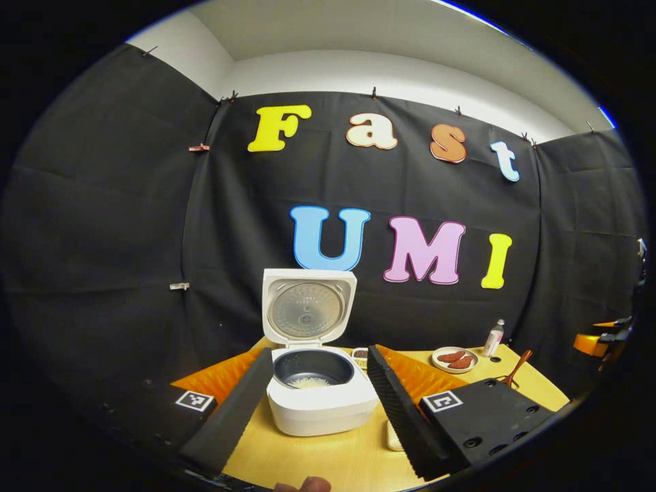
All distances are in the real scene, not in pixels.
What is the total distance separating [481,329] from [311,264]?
0.928 meters

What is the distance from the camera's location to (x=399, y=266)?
873 mm

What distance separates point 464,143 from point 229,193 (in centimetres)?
117.2

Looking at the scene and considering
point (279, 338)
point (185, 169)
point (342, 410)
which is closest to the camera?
point (342, 410)

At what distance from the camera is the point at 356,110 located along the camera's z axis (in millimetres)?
867

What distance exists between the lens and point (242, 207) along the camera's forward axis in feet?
2.944

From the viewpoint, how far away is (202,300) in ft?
2.905

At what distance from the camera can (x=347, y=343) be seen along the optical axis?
34.91 inches

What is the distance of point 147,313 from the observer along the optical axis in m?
0.609

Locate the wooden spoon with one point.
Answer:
(521, 361)

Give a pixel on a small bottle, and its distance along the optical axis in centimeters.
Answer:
[494, 337], 64.2 centimeters

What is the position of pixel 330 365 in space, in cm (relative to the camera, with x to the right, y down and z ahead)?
(1.0, 37.3, 52.2)

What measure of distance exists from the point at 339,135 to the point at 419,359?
1.132 m

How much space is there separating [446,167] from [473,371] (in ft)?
3.231

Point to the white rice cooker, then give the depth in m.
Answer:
(322, 403), 0.293 m

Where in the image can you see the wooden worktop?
[316, 461]

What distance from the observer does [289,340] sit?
0.547 m

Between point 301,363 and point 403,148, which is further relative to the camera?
point 403,148

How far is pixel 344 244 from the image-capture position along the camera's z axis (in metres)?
0.898

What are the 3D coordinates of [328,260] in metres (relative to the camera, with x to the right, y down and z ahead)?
(0.002, 0.069, 0.898)

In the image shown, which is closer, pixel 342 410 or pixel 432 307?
pixel 342 410
